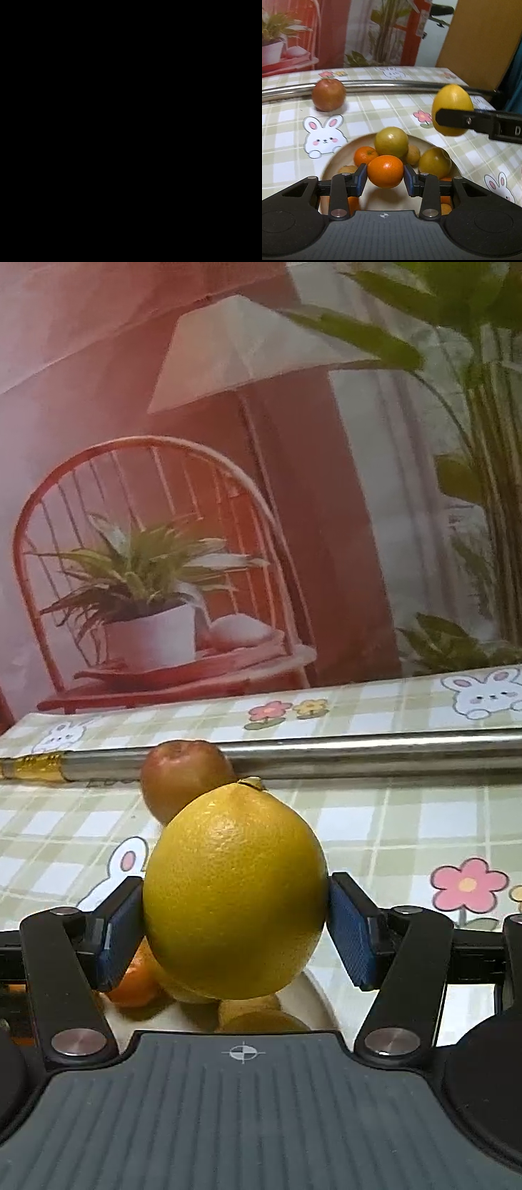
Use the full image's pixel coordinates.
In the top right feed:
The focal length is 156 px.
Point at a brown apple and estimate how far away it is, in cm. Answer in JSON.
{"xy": [328, 97], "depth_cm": 24.2}
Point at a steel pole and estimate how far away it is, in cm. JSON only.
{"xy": [387, 85], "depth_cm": 33.7}
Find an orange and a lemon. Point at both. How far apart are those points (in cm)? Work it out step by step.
Orange: pixel (385, 171), depth ≈ 12.7 cm
Lemon: pixel (452, 97), depth ≈ 14.1 cm
Offset across the image ≈ 9.3 cm
Depth offset = 14.1 - 12.7 = 1.4 cm
Distance = √(offset across the image² + depth offset²) = √(9.3² + 1.4²) = 9.4 cm
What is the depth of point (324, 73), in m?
0.37
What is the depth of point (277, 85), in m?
0.30
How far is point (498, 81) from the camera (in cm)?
50.8
